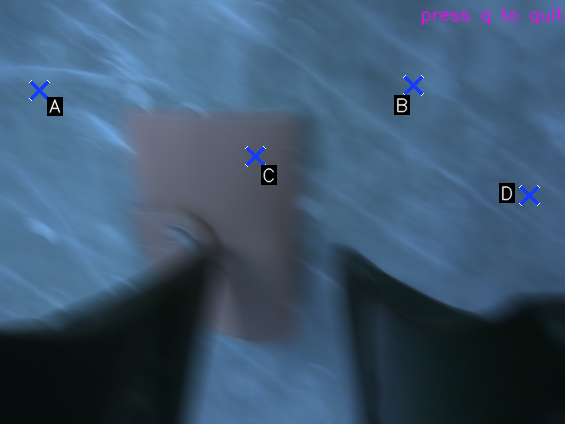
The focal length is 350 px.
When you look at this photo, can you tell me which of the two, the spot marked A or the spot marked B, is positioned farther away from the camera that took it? My answer is the spot marked A.
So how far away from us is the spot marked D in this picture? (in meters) Its depth is about 0.140 m.
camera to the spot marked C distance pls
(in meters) Roughly 0.133 m from the viewpoint.
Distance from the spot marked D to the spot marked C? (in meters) Best guess: 0.112 m.
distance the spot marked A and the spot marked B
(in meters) Looks like 0.176 m.
